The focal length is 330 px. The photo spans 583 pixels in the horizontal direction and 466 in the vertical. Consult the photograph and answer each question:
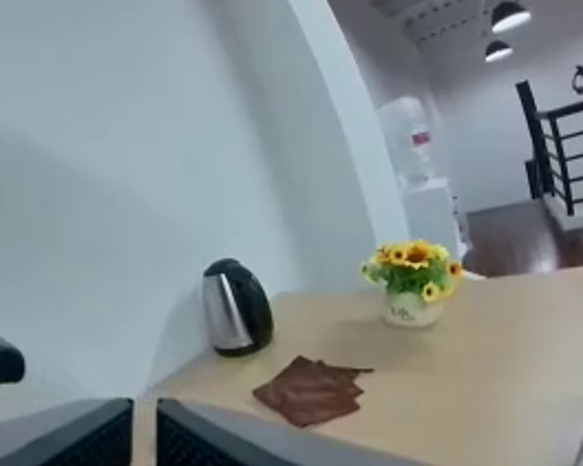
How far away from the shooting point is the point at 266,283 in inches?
43.62

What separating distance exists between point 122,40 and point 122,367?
0.872 metres

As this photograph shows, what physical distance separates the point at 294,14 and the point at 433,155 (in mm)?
1115

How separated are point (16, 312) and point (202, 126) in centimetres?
74.8

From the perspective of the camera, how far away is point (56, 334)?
518 mm

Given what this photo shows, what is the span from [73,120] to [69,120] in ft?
0.039

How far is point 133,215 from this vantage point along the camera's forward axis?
720 mm

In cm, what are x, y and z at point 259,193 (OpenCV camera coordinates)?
(-10.5, -13.6, 116.0)

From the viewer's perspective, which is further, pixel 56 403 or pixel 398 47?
pixel 398 47

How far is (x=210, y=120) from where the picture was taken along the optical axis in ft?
3.340

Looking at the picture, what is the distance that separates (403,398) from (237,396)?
0.964 ft

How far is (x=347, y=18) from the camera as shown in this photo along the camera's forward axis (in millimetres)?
3170

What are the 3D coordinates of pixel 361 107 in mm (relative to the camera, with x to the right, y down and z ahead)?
(315, -528, 1472)

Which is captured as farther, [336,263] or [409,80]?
[409,80]

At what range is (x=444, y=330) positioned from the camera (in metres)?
0.682

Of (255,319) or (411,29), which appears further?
(411,29)

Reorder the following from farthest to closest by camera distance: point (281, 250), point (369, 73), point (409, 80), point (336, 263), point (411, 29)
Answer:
1. point (411, 29)
2. point (409, 80)
3. point (369, 73)
4. point (336, 263)
5. point (281, 250)

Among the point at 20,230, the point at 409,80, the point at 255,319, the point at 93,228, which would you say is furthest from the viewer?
the point at 409,80

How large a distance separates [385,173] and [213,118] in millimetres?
839

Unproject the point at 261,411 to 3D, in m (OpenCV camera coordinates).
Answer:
(-0.034, 0.308, 0.549)

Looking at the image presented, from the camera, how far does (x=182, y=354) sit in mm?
779

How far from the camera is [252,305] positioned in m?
0.757

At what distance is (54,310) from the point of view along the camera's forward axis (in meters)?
0.522
